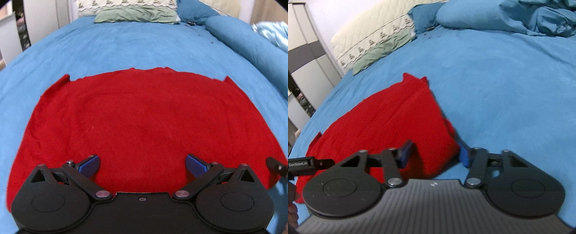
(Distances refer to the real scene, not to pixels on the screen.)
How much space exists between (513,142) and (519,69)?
132 millimetres

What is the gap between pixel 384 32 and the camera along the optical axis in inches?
44.83

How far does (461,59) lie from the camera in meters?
0.287

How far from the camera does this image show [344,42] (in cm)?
111.1

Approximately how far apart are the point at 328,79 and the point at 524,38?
1.867 m

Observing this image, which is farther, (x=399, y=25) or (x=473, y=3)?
(x=399, y=25)

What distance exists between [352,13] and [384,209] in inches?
72.20

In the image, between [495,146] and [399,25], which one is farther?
[399,25]

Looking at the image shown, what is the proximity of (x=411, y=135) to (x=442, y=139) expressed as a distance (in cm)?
3.7

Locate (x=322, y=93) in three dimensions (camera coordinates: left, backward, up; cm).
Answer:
(125.0, -108.5, 23.5)

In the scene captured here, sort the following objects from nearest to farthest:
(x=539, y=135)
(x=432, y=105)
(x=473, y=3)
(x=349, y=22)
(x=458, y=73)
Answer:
(x=539, y=135) → (x=432, y=105) → (x=458, y=73) → (x=473, y=3) → (x=349, y=22)

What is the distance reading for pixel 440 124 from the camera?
0.140 m

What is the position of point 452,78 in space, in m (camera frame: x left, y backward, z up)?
(-0.034, -0.237, 0.066)

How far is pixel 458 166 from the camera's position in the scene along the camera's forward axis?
0.113 meters

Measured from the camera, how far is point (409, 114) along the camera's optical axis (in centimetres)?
17.0

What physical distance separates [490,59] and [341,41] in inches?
65.07

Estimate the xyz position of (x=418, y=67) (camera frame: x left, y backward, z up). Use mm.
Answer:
(46, -374, 139)

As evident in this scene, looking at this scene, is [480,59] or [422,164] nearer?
[422,164]

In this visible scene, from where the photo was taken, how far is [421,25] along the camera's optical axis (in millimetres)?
1050

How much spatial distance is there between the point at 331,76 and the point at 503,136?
191.1 centimetres

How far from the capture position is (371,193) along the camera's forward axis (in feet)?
0.151

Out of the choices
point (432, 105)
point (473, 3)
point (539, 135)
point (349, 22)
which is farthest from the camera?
point (349, 22)

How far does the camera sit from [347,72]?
1.284 metres
